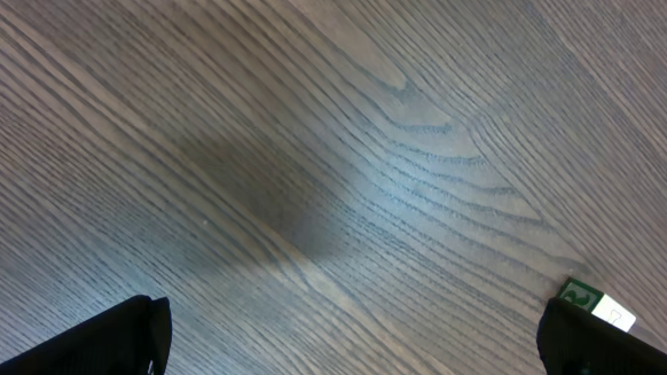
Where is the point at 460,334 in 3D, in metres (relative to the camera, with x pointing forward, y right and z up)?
(0.253, 0.087, -0.101)

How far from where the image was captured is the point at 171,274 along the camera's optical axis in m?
0.224

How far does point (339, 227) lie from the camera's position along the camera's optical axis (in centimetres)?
23.4

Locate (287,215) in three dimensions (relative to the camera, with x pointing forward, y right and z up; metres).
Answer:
(0.229, -0.028, -0.017)

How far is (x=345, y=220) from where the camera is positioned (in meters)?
0.234

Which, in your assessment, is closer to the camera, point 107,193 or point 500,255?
point 107,193

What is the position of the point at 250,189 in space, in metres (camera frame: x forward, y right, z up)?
(0.224, -0.050, -0.001)

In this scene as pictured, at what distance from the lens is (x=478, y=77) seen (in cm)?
23.4

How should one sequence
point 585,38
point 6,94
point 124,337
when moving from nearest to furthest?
point 124,337 < point 6,94 < point 585,38

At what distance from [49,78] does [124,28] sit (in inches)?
1.91

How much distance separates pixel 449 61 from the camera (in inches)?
9.06

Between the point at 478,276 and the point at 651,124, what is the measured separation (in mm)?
162

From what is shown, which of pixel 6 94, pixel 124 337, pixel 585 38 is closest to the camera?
pixel 124 337

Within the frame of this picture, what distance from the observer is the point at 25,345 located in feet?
0.716

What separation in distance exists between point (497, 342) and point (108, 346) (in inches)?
9.96

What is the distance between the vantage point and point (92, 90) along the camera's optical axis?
0.207 m

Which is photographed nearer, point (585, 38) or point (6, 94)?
point (6, 94)

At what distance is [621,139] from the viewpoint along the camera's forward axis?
0.824 ft

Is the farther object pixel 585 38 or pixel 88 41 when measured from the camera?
pixel 585 38

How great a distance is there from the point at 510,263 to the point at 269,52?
0.683ft

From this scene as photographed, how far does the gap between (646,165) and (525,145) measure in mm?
97

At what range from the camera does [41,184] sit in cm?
20.9

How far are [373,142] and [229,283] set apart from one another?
0.123 metres
